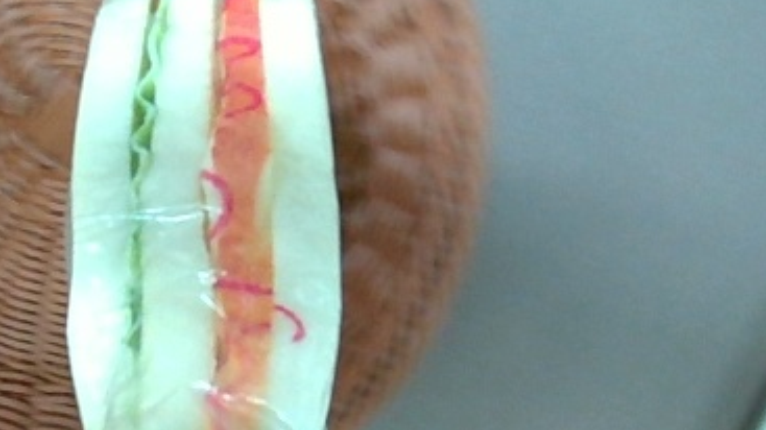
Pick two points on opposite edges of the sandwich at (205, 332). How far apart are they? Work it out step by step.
Physical size ≈ 4.8 cm
Edge pixels: (67, 332), (339, 332)
Apparent size = 339 - 67 = 272 px
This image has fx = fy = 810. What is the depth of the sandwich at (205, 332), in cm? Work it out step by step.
Distance from the camera = focal length · physical size / apparent size = 810 · 4.8 / 272 = 14.3 cm
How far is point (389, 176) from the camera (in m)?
0.282
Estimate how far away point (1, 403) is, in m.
0.329
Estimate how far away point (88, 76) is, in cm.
17.3
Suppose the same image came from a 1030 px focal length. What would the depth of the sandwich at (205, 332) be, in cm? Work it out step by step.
Distance from the camera = focal length · physical size / apparent size = 1030 · 4.8 / 272 = 18.2 cm
